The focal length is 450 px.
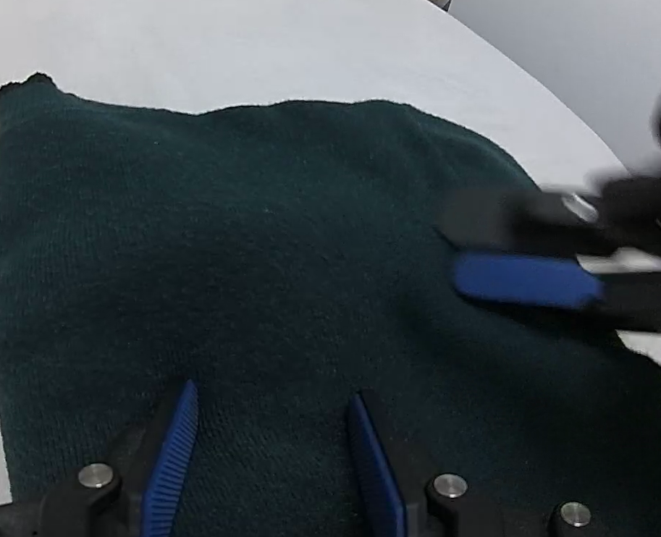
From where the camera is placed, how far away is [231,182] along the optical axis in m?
0.149

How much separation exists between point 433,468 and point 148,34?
0.308 metres

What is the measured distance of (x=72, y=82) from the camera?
0.204m

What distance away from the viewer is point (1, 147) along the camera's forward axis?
0.464ft

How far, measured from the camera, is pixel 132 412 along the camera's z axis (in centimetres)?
9.9

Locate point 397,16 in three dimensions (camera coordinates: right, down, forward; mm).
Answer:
(82, -279, 434)

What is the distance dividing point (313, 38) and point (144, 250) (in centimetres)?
27.1

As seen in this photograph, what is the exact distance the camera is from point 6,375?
9.7 centimetres

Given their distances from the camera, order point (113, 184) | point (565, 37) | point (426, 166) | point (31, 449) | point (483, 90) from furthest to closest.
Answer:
point (565, 37)
point (483, 90)
point (426, 166)
point (113, 184)
point (31, 449)

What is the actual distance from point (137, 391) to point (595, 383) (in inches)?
6.56

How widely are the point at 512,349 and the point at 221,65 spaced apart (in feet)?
0.756

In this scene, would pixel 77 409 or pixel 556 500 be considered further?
pixel 556 500

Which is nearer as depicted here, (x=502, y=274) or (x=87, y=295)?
(x=87, y=295)

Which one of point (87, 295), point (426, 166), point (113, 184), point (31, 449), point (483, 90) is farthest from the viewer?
point (483, 90)

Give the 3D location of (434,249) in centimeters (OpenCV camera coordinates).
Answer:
(3.8, -0.7, 16.0)

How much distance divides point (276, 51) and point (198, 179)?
0.616ft

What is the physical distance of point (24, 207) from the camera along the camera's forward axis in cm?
12.9

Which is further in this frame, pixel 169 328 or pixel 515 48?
pixel 515 48

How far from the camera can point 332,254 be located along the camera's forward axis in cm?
13.9

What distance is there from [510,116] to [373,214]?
264mm

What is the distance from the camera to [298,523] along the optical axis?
0.094 metres

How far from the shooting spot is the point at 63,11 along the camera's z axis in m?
0.258

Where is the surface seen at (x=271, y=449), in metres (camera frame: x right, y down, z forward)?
(-0.014, 0.045, 0.104)
